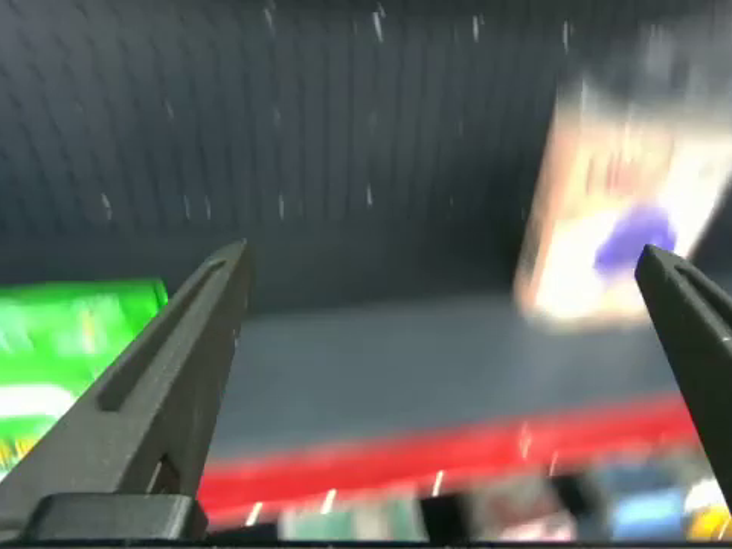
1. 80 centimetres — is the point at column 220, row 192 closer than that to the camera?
Yes
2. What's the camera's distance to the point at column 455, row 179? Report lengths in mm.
578 millimetres
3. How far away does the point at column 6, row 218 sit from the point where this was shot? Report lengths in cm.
53.3 centimetres
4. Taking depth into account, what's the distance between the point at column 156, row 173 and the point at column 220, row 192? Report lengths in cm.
6.3 centimetres
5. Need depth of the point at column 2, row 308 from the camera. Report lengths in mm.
296 millimetres
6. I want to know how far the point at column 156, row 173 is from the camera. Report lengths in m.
0.527 metres
